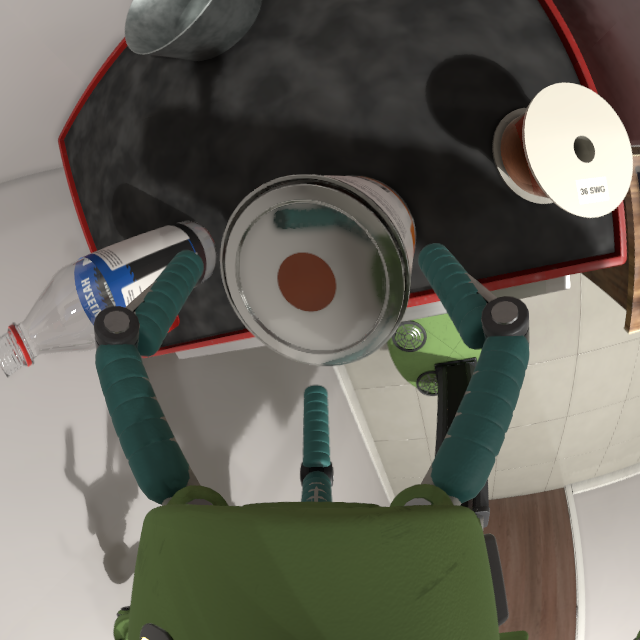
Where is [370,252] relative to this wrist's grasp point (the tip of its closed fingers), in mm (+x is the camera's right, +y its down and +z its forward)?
(27, -28, -2)

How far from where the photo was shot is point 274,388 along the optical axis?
3.258 ft

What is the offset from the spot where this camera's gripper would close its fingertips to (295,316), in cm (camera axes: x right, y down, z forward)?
(-1.0, 0.1, 2.8)

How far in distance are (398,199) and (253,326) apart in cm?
14.0

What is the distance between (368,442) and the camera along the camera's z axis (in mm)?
1666

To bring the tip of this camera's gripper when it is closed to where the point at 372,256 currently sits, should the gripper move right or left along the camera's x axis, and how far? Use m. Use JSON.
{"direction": "right", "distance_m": 0.028}

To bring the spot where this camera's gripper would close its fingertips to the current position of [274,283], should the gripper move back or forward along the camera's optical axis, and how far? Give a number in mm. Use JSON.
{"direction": "forward", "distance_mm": 23}

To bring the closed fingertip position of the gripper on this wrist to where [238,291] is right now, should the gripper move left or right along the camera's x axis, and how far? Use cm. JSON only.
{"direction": "left", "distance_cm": 4.3}

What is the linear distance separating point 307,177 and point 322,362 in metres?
0.10

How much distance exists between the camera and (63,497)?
12.43 inches

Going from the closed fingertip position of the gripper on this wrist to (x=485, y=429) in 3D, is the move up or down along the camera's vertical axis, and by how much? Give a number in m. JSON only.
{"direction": "down", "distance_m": 0.027}

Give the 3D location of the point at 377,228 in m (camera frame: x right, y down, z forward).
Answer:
(0.025, -0.040, 0.120)

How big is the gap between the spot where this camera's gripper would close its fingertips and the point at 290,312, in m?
0.03

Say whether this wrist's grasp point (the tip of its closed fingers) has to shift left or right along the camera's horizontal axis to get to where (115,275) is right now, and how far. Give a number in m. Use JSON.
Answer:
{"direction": "left", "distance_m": 0.156}

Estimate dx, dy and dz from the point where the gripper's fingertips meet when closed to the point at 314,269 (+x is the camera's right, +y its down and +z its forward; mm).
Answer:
(1, -22, 11)

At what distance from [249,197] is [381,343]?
0.10 metres

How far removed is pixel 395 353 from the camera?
1.12 m

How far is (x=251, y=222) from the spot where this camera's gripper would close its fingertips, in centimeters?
5.7

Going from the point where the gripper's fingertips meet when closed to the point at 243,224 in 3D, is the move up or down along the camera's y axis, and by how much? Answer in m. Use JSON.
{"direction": "up", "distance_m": 0.046}

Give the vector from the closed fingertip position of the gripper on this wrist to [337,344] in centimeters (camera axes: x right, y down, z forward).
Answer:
(1.3, 1.7, 2.8)
